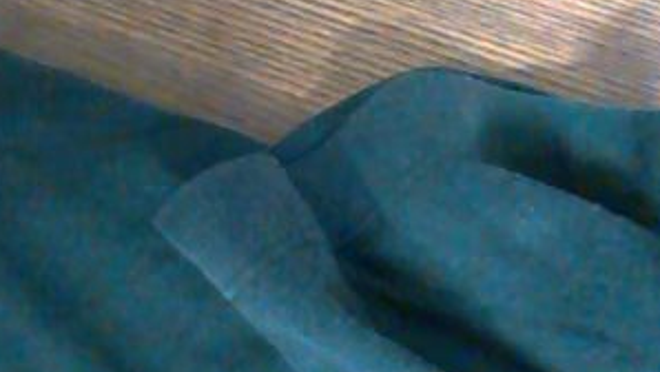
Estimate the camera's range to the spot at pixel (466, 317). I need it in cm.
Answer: 18.0 centimetres
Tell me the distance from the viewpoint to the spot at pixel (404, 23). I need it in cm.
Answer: 18.8 centimetres
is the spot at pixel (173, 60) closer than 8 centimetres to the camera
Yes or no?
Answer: No
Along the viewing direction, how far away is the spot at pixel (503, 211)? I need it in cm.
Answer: 17.8 centimetres
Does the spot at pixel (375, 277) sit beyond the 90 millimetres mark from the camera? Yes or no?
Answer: Yes
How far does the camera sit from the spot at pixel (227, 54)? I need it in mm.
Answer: 188 millimetres
